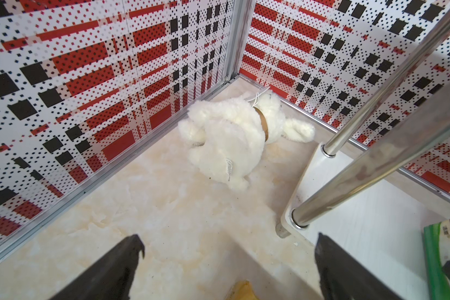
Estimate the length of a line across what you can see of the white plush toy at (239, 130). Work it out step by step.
Actual span ≈ 21.2 cm
Edges: (194, 165), (280, 101)
Span in the image = √((280 − 194)² + (165 − 101)²) = 107 px
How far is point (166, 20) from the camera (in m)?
0.332
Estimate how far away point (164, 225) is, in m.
0.300
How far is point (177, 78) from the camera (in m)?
0.440
